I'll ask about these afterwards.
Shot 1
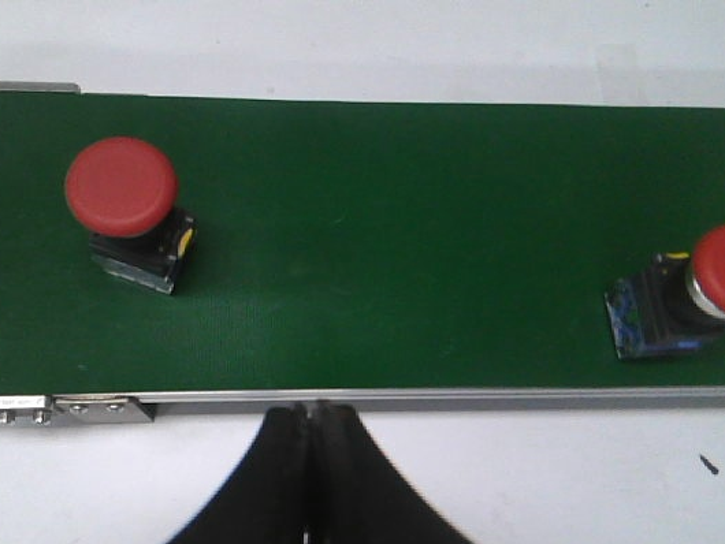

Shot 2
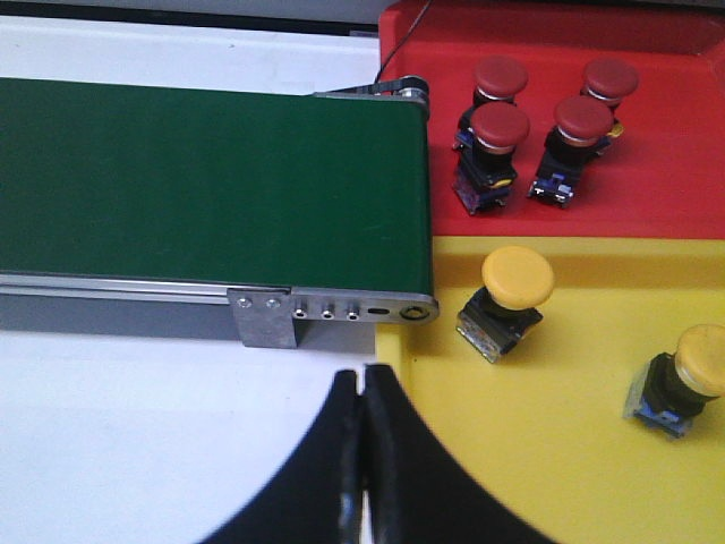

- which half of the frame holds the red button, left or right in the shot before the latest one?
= left
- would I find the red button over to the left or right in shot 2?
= right
